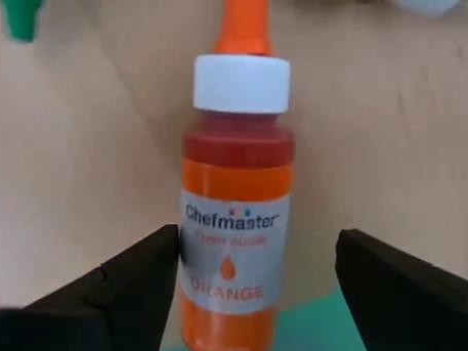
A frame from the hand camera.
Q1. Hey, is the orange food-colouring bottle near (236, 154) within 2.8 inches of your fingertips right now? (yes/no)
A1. Yes

